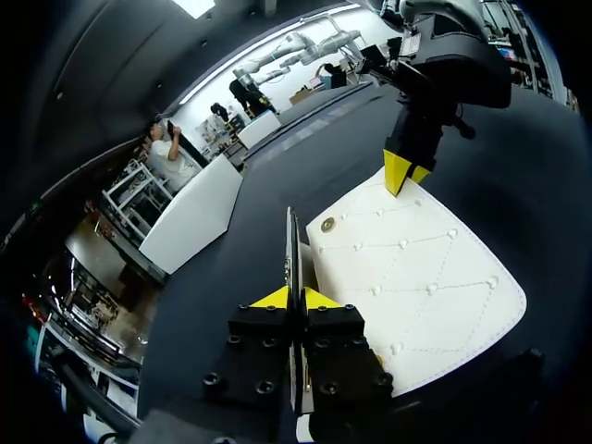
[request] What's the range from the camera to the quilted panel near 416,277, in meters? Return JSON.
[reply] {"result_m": 0.11}
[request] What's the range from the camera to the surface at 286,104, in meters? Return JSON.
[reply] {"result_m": 4.57}
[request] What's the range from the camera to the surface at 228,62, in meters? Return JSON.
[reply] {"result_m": 3.66}
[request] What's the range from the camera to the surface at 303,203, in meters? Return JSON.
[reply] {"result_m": 0.38}
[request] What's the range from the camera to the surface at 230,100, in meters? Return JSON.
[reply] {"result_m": 4.31}
